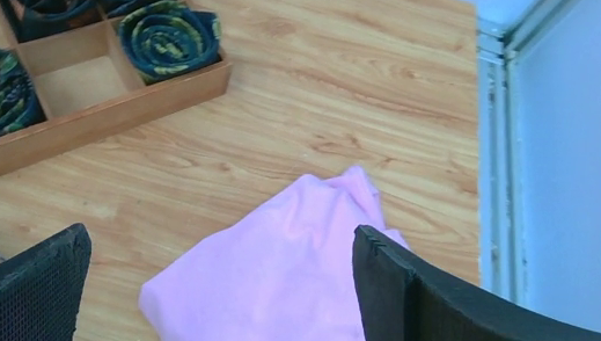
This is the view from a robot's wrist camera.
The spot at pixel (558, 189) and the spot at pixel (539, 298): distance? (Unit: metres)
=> That's roughly 0.116 m.
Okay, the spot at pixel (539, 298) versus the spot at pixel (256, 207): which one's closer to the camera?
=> That would be the spot at pixel (256, 207).
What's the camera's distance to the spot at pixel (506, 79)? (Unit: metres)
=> That's 0.673 m.
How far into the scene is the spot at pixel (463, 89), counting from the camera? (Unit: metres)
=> I'd estimate 0.604 m.
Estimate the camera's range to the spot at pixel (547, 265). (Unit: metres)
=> The spot at pixel (547, 265) sits about 0.538 m away.
